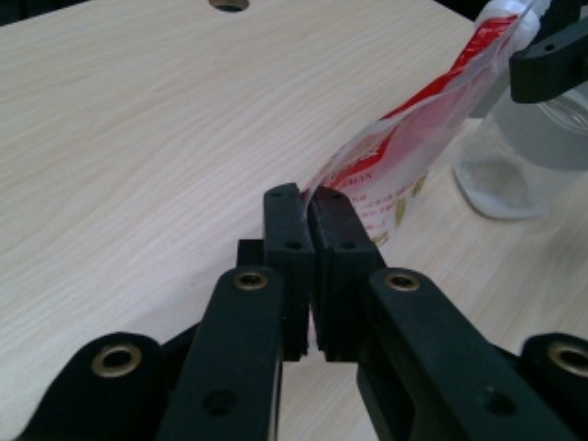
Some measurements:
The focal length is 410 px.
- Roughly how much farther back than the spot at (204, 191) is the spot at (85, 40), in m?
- 0.081 m
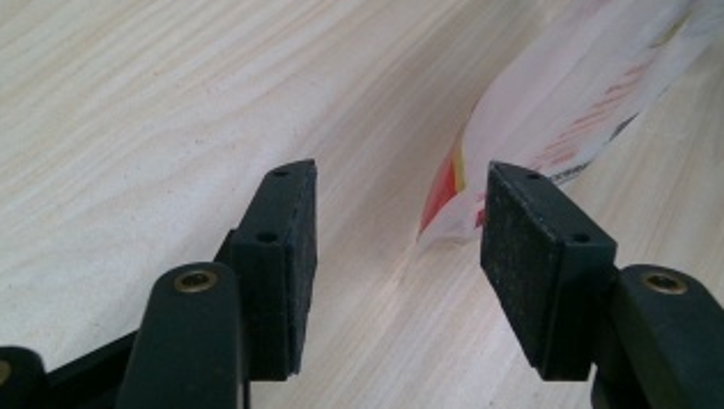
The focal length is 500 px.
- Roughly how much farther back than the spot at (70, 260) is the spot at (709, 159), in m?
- 0.091 m
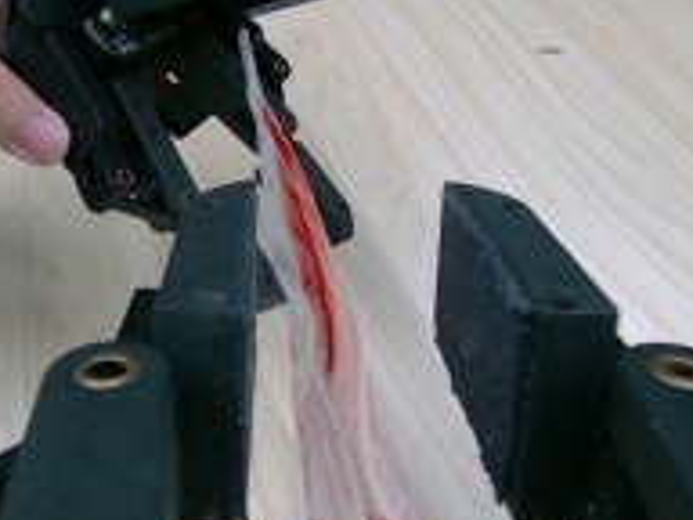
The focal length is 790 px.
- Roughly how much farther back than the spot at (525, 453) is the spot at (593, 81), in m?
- 0.366 m
